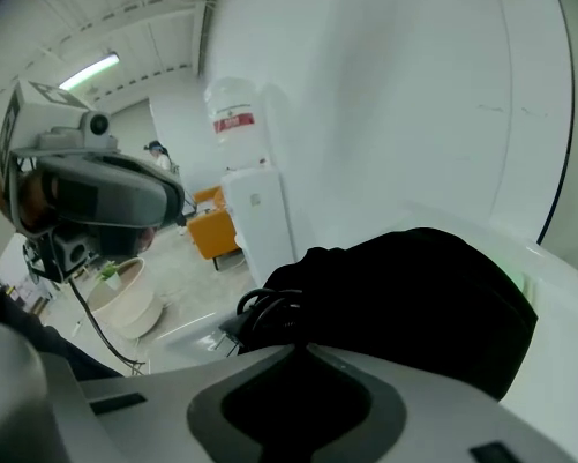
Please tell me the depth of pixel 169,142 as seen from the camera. around 2630 mm
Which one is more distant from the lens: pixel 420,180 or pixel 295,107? pixel 295,107
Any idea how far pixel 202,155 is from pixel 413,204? around 3344 mm
